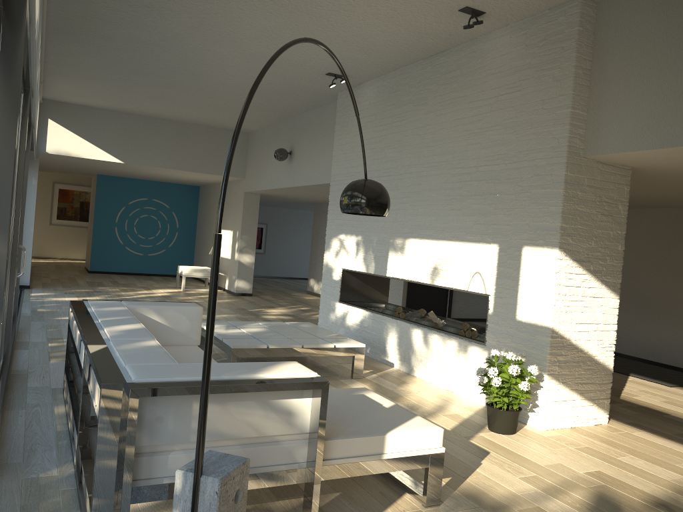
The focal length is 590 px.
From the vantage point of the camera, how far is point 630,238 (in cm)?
771

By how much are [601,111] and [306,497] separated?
3220 millimetres

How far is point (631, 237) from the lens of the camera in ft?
25.2

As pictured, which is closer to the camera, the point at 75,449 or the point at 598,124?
the point at 75,449

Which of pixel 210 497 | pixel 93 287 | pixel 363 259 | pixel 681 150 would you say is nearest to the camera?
pixel 210 497

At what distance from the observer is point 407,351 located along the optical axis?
568cm

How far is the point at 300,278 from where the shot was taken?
54.4 feet

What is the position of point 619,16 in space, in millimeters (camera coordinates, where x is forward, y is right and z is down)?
(4010, 1888, -1574)

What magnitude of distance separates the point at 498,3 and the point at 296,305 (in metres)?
7.00

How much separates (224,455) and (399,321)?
400cm

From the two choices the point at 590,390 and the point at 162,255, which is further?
the point at 162,255

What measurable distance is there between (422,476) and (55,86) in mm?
7797

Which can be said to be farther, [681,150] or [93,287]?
[93,287]

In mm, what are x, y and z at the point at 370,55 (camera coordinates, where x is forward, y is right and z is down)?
(5825, 286, -1899)

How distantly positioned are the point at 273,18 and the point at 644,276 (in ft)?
18.2

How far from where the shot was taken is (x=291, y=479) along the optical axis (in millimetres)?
2441

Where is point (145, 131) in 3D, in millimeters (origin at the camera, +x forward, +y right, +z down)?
(10186, -3383, -2023)

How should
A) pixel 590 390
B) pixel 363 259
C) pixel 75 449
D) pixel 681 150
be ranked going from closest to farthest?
pixel 75 449 → pixel 681 150 → pixel 590 390 → pixel 363 259

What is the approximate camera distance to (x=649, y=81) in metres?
3.78

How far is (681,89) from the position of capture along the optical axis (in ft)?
11.8

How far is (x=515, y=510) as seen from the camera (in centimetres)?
283

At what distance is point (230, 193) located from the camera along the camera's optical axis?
38.8 ft

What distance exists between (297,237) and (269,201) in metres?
2.95
